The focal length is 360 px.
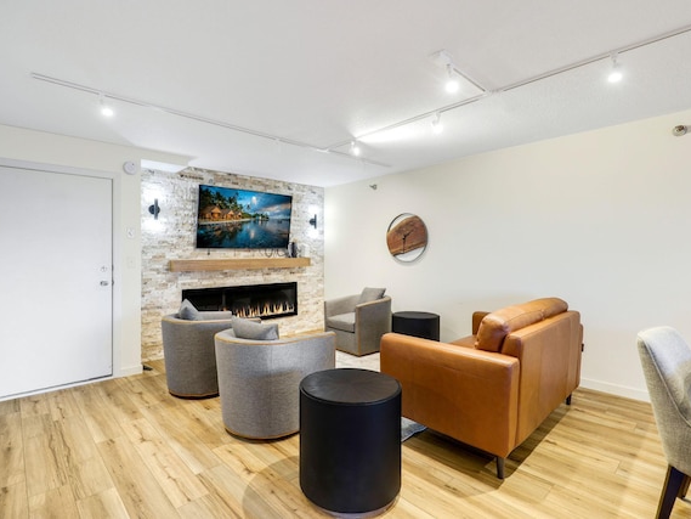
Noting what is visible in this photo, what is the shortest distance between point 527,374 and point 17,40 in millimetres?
3571

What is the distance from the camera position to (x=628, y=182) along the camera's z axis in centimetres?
346

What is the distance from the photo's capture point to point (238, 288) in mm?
5467

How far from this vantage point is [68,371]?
3.65 m

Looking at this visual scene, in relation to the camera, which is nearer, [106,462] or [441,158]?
[106,462]

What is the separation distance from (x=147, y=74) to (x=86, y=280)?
2.40 meters

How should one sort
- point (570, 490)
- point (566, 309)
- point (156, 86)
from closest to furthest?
1. point (570, 490)
2. point (156, 86)
3. point (566, 309)

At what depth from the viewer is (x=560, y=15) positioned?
1889mm

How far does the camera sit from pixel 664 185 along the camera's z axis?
329 centimetres

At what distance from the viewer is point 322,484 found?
191cm

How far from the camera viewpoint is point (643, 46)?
2.16 m

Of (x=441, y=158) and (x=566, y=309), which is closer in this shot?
(x=566, y=309)

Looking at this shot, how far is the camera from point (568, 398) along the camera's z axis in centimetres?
336

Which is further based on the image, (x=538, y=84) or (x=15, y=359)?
(x=15, y=359)

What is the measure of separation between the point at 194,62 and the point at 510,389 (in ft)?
8.99

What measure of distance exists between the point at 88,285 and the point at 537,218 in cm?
482

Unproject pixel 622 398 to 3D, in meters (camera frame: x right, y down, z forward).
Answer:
(2.58, 1.29, 3.47)

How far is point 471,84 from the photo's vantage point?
8.51 ft

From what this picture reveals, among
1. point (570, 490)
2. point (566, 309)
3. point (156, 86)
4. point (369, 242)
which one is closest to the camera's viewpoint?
point (570, 490)

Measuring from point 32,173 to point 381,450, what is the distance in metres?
4.02

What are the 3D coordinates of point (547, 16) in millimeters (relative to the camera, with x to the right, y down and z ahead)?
(1032, -1246, 1898)

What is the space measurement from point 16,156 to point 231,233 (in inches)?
100

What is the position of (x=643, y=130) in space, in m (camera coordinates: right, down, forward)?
(2.69, -1.17, 3.38)
